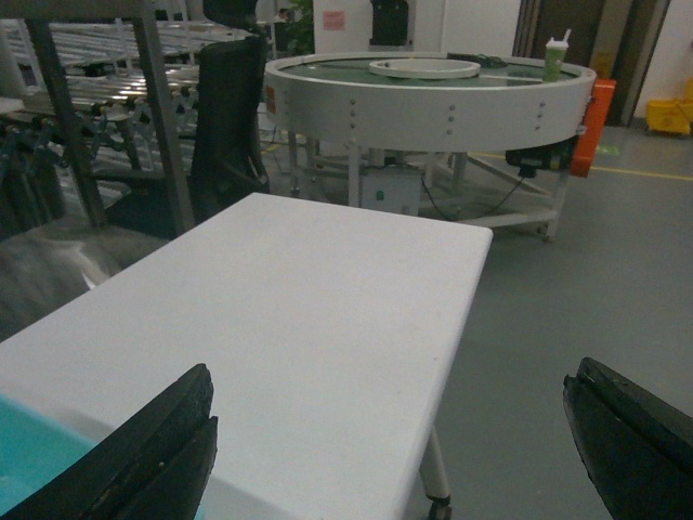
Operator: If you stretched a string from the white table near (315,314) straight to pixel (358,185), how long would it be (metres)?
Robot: roughly 1.39 metres
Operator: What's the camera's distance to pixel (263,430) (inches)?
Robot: I'd say 15 inches.
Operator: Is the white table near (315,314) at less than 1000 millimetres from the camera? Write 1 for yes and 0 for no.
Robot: 1
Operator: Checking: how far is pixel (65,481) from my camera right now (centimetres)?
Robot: The depth is 7 centimetres.
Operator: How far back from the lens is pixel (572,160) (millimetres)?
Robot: Roughly 2035 millimetres.
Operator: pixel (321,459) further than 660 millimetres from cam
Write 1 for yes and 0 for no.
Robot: 0
